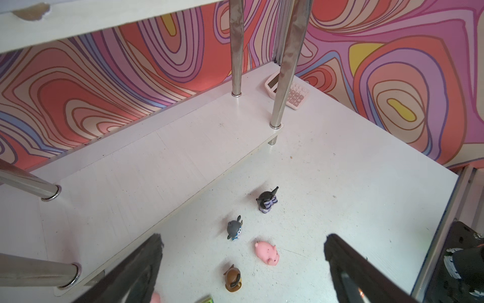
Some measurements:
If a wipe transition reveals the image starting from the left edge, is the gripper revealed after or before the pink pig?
before
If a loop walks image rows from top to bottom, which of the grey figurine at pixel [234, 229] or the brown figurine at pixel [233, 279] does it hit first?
the grey figurine
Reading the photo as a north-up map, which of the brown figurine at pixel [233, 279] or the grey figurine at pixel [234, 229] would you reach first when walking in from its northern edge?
the grey figurine
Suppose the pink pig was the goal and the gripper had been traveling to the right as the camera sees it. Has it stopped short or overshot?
stopped short
